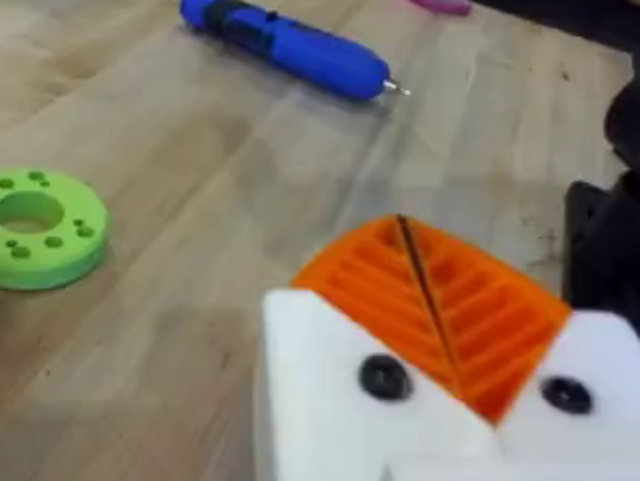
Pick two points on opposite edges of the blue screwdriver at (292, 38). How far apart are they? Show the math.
Real span ≈ 4.4 cm
Edge pixels: (280, 68), (299, 21)
Span in the image = √((299 − 280)² + (68 − 21)²) = 51 px
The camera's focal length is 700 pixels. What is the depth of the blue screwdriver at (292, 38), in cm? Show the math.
Distance = focal length × real span ÷ span in the image = 700 × 4.4 ÷ 51 = 60.4 cm
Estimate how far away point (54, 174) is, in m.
0.425
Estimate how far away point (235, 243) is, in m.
0.438
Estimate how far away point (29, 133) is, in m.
0.487
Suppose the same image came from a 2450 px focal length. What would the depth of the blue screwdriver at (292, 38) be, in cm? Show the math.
Distance = focal length × real span ÷ span in the image = 2450 × 4.4 ÷ 51 = 211.4 cm
